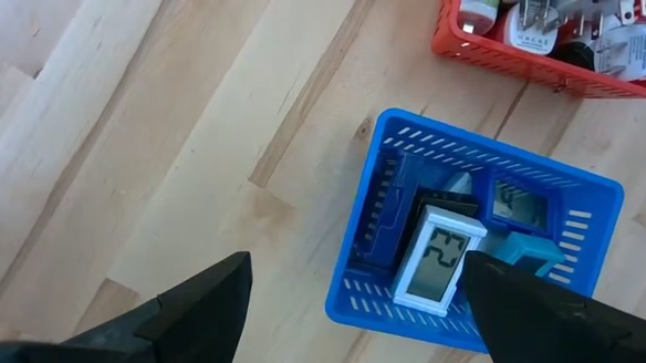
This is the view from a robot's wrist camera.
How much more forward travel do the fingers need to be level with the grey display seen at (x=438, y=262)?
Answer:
Close to 9.2 cm.
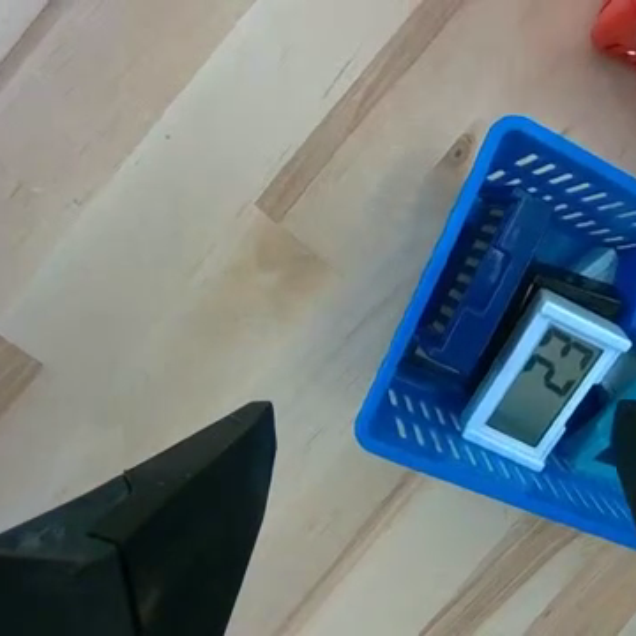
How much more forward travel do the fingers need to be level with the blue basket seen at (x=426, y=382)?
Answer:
Close to 11.3 cm.
